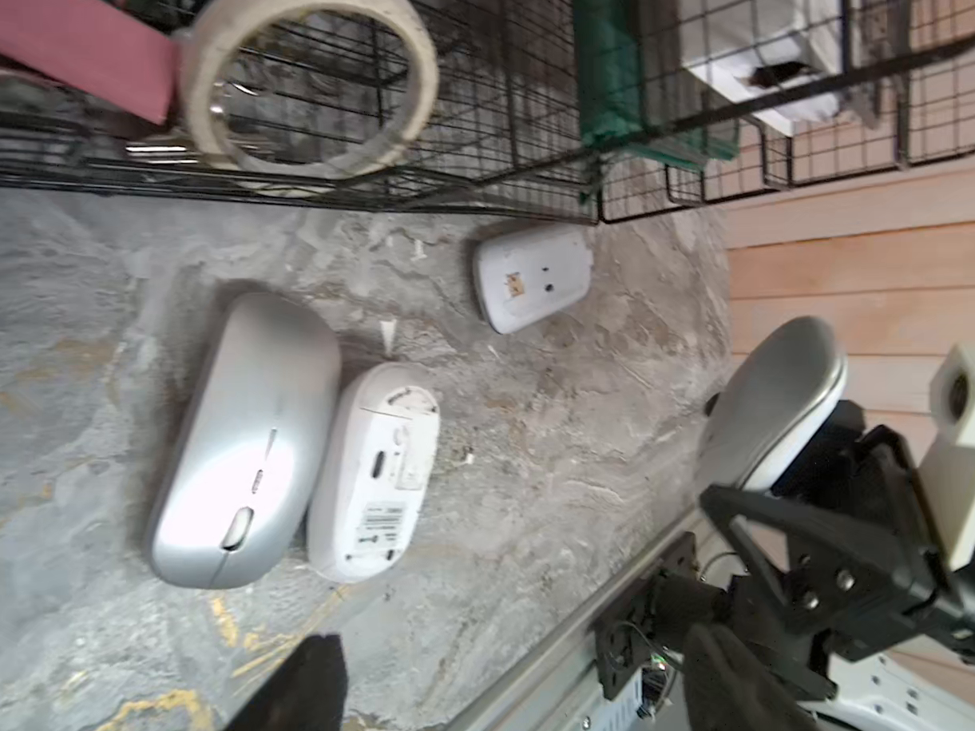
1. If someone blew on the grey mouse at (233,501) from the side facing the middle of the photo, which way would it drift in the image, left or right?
left
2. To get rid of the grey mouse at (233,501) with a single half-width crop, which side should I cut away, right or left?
left
